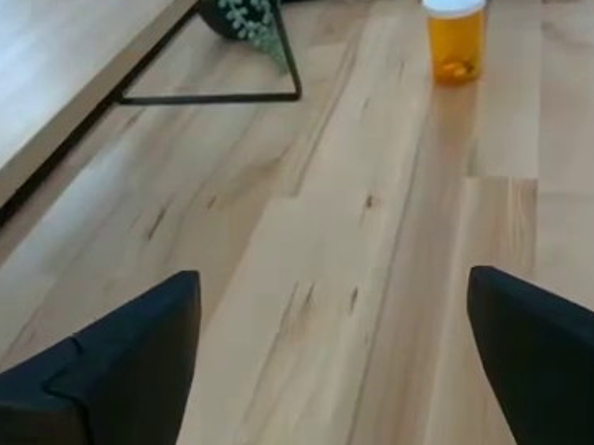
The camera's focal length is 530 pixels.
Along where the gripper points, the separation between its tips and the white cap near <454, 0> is 12.7 in.
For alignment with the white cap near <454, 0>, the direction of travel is right.
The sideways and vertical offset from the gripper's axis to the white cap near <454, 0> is 4.5 in to the right and 2.4 in up.
